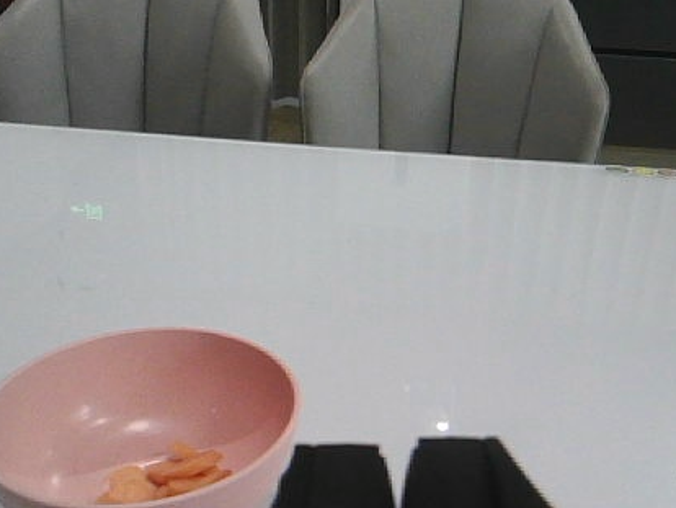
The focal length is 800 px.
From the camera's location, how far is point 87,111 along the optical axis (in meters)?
1.421

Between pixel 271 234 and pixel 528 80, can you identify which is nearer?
pixel 271 234

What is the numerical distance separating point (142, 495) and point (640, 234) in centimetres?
50.9

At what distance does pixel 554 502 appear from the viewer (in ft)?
1.245

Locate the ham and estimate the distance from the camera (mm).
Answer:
(164,472), 361 mm

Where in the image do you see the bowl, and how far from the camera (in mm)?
[137,440], 383 mm

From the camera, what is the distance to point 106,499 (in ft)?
1.154

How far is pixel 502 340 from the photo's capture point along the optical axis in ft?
1.721

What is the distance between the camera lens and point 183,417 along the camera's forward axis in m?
0.392

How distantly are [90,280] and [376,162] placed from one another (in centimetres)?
37.4

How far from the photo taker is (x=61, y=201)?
73.4 cm

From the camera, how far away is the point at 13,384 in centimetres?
35.3

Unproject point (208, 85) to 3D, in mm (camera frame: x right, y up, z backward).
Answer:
(-215, 279, -1365)

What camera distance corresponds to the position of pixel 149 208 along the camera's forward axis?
0.723 metres

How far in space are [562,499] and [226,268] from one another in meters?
0.319

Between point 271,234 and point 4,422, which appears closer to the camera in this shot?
point 4,422

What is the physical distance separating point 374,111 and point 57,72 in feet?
1.764

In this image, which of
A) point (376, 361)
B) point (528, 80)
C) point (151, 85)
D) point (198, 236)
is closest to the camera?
point (376, 361)

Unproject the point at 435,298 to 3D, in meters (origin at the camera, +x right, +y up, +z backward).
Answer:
(0.070, -0.032, -0.576)
